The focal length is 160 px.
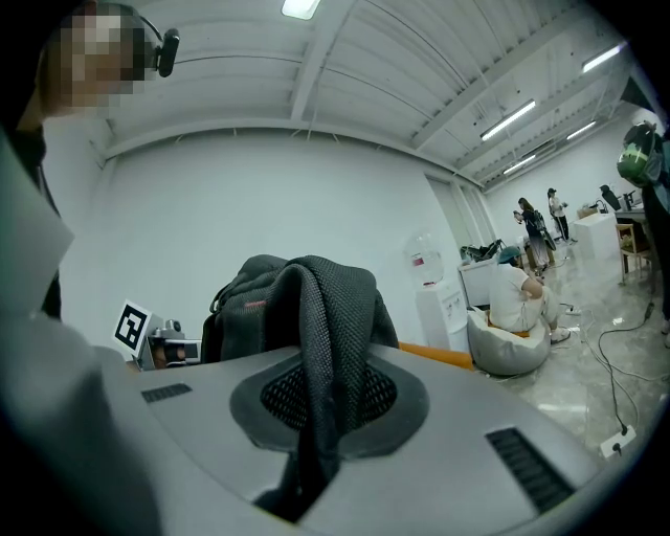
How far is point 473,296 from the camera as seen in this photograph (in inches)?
67.64

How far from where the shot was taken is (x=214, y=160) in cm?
99.0

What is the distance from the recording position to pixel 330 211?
1266 mm

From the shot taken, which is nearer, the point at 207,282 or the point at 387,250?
the point at 207,282

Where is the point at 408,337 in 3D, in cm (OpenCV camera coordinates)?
(66.8, 65.7, 125.7)

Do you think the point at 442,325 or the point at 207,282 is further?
the point at 442,325

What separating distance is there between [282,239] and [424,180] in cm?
231.4

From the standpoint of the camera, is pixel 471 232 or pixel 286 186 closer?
pixel 286 186

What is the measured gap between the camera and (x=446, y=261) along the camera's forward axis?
175.0 cm

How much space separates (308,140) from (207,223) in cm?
127.9

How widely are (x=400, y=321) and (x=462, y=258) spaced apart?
1.64 m

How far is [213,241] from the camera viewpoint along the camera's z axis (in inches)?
34.87

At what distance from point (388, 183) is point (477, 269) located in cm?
160.3

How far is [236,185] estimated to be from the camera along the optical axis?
1.02 metres

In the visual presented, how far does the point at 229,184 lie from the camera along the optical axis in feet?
3.30

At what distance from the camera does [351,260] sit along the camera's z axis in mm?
1225

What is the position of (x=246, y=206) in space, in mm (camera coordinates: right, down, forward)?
(-632, -415, 1021)

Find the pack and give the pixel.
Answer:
[263, 308]
